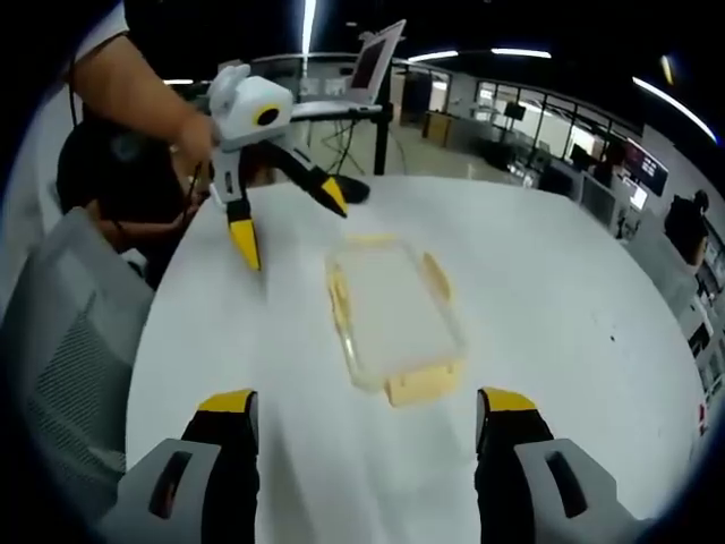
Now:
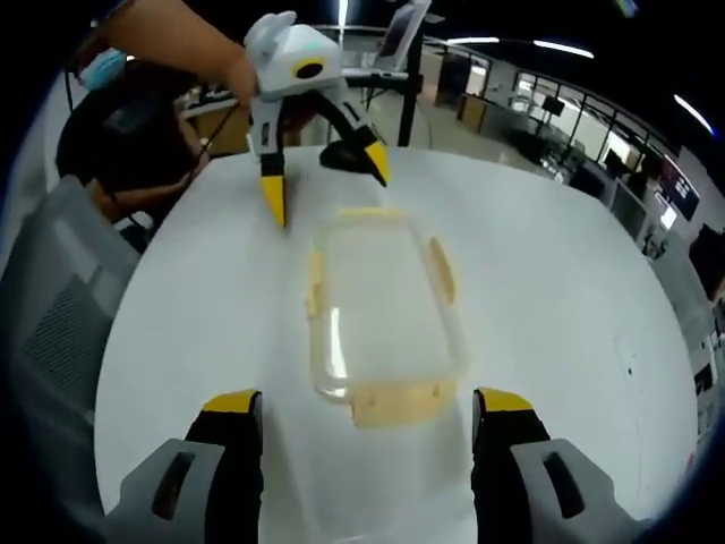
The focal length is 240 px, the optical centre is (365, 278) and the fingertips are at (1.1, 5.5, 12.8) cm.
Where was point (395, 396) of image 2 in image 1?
[420, 376]
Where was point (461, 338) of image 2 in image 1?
[459, 327]
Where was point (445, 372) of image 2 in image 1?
[450, 354]
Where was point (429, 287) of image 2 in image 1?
[428, 292]
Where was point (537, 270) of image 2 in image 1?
[516, 268]
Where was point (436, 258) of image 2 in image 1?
[431, 270]
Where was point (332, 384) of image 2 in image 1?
[366, 376]
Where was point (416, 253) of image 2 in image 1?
[412, 267]
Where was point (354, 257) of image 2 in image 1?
[362, 275]
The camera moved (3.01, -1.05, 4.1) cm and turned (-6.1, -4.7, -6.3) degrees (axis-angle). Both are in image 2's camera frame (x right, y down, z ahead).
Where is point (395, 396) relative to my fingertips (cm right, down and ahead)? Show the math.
Same point in image 1: (420, 376)
Lens distortion: small
Without the rotation = (420, 376) rotated by (6.1, 4.7, 6.3) degrees = (429, 355)
Shift in y = 355 - 396 = -41 px
Pixels from centre = 355 - 278 = 77 px
Depth = (focal length * move down - pixels from centre * move ahead) / shift = (240 * (-1.05) - 77 * 4.1) / (-41) = (-252 - 315.7) / (-41) = -567.7 / (-41) = 13.8 cm
Right of the camera ≈ 1.9 cm
Down from the camera ≈ 7.4 cm
Offset = (right, down, depth) - fingertips = (1.9, 7.4, 13.8) - (1.1, 5.5, 12.8) = (0.8, 1.9, 1.0) cm
Between the fingers? no
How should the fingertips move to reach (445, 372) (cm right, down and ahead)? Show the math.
Same point in image 1: (450, 354)
Lens distortion: small
Without the rotation = (450, 354) rotated by (6.1, 4.7, 6.3) degrees = (462, 338)
Shift in y = 338 - 372 = -34 px
Pixels from centre = 338 - 278 = 60 px
Depth = (focal length * move down - pixels from centre * move ahead) / shift = (240 * (-1.05) - 60 * 4.1) / (-34) = (-252 - 246) / (-34) = -498 / (-34) = 14.6 cm
Right of the camera ≈ 5.3 cm
Down from the camera ≈ 6.3 cm
Offset = (right, down, depth) - fingertips = (5.3, 6.3, 14.6) - (1.1, 5.5, 12.8) = (4.2, 0.8, 1.8) cm
Between the fingers? no
